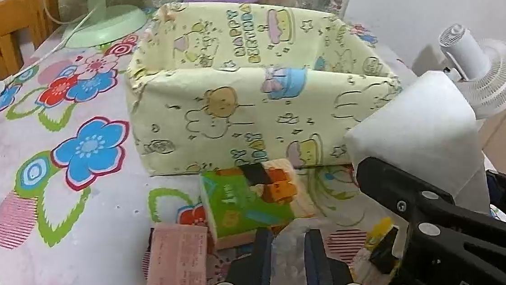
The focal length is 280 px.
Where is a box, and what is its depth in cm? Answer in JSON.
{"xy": [248, 198], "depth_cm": 18.9}
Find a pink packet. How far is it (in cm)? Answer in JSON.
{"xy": [177, 265], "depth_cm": 16.3}
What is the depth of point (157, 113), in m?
0.161
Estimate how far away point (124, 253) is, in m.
0.168
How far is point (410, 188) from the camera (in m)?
0.113
